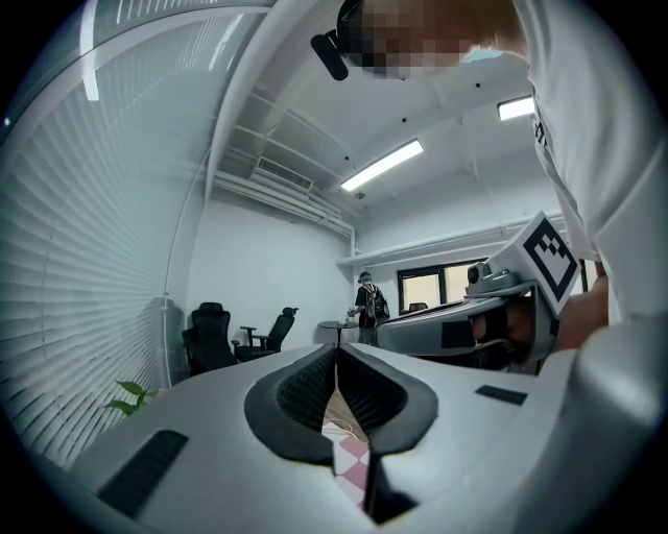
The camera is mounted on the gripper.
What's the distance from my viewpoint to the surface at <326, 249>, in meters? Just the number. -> 3.297
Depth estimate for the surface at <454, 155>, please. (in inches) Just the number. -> 69.0
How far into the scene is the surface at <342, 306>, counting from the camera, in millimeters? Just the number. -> 3432
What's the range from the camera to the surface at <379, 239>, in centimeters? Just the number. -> 314.1
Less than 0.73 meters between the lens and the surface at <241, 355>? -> No.
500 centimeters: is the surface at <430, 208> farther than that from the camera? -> No.
